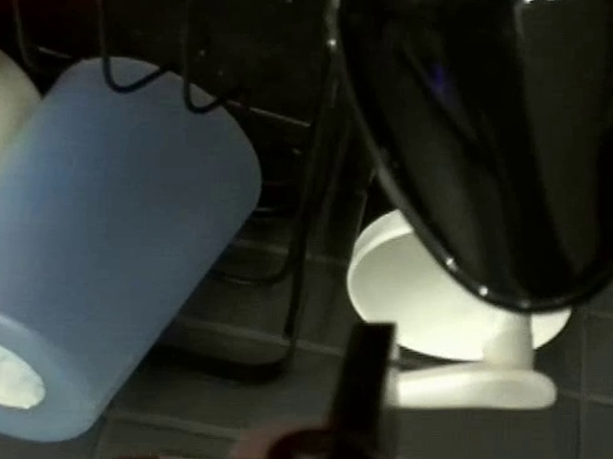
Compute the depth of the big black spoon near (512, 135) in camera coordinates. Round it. 5 inches or so.
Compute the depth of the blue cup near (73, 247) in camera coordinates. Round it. 12 inches or so.
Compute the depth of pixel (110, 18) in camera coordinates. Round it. 14 inches or so.
